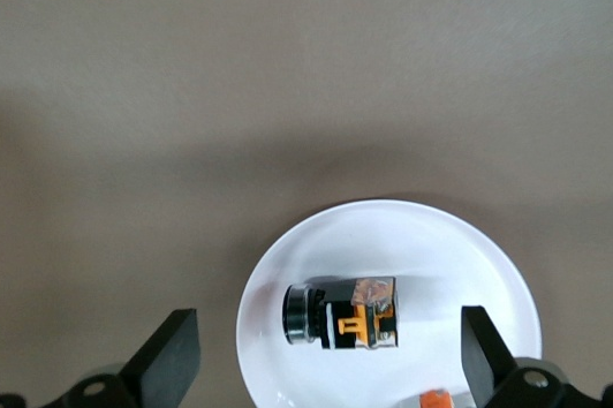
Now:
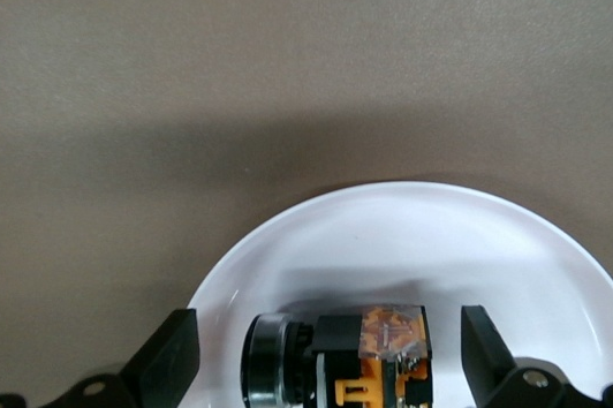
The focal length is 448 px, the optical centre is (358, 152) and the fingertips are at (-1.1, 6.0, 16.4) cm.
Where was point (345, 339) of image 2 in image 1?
[343, 295]
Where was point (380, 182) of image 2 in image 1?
[365, 199]
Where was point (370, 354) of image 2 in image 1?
[358, 302]
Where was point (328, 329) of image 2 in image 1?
[333, 291]
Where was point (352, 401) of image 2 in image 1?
[349, 332]
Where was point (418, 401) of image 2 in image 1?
[388, 331]
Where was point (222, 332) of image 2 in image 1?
[269, 298]
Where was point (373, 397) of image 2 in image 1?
[361, 328]
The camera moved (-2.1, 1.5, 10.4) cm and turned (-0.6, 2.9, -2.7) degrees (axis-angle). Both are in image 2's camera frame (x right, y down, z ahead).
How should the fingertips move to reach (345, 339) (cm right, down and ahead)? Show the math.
Same point in image 1: (343, 295)
Lens distortion: small
With the camera's turn undone = (343, 295) rotated by (0.6, -2.9, 2.7) degrees = (314, 289)
Parallax in y = 289 − 339 = -50 px
Pixels from centre = 289 − 152 = 137 px
Depth = (focal length × move down − pixels from centre × move ahead) ÷ parallax = (448 × 1.5 − 137 × 10.4) ÷ (-50) = (672 − 1424.8) ÷ (-50) = -752.8 ÷ (-50) = 15.1 cm
Right of the camera = (x − centre x) × depth ÷ focal length = (345 − 358) × 15.1 ÷ 448 = -0.4 cm
Down from the camera = (y − centre y) × depth ÷ focal length = (339 − 152) × 15.1 ÷ 448 = 6.3 cm
From the fingertips = (right, down, depth) − fingertips = (-0.4, 6.3, 15.1) − (-1.1, 6.0, 16.4) = (0.7, 0.3, -1.3) cm
Is that point where the fingertips would close? yes
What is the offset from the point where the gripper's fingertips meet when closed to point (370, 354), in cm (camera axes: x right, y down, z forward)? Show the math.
Same point in image 1: (358, 302)
Lens distortion: small
With the camera's turn undone = (358, 302) rotated by (0.6, -2.9, 2.7) degrees = (328, 296)
Parallax in y = 296 − 354 = -58 px
Pixels from centre = 296 − 152 = 144 px
Depth = (focal length × move down − pixels from centre × move ahead) ÷ parallax = (448 × 1.5 − 144 × 10.4) ÷ (-58) = (672 − 1497.6) ÷ (-58) = -825.6 ÷ (-58) = 14.2 cm
Right of the camera = (x − centre x) × depth ÷ focal length = (370 − 358) × 14.2 ÷ 448 = 0.4 cm
Down from the camera = (y − centre y) × depth ÷ focal length = (354 − 152) × 14.2 ÷ 448 = 6.4 cm
From the fingertips = (right, down, depth) − fingertips = (0.4, 6.4, 14.2) − (-1.1, 6.0, 16.4) = (1.5, 0.4, -2.2) cm
Is that point where the fingertips would close? yes
